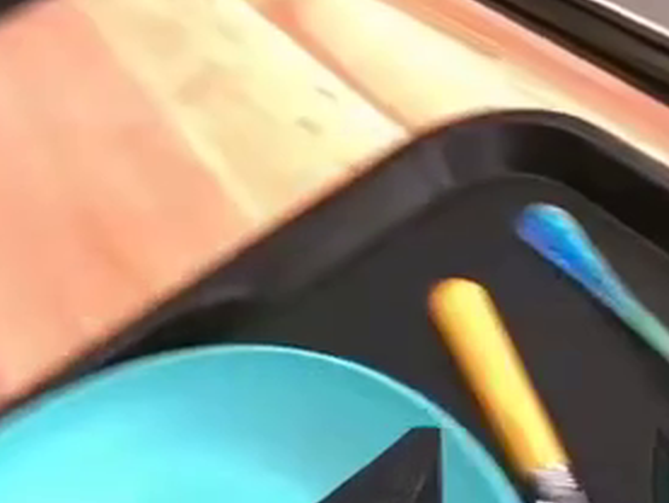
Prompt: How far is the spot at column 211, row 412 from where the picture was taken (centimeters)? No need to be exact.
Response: 30cm.

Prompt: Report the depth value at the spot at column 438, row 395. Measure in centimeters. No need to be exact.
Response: 29cm.

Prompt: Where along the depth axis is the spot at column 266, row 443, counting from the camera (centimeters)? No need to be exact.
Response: 29cm.

